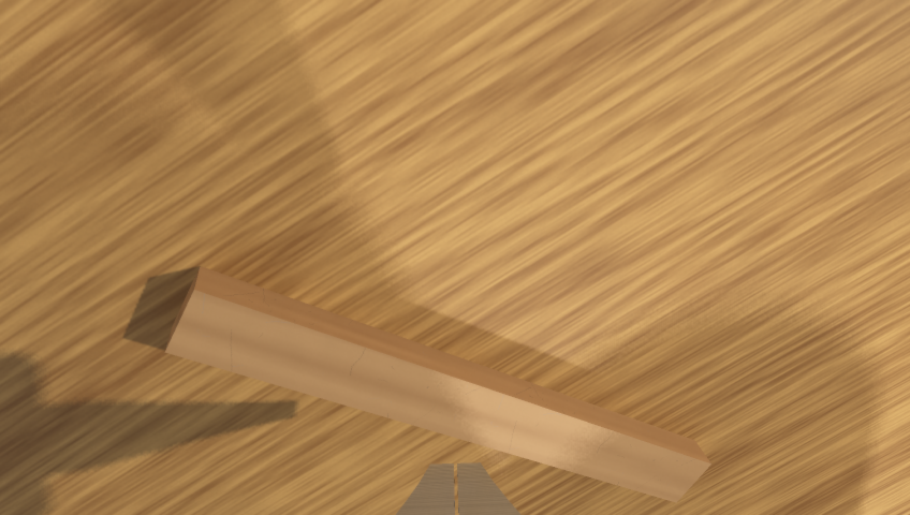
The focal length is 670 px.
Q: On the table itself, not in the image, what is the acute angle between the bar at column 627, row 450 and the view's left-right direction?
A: ~31 deg
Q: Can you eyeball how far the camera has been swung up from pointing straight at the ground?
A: ~32 deg
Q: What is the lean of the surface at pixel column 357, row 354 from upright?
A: ~90 deg
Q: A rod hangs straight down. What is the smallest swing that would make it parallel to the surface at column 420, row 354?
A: ~0 deg
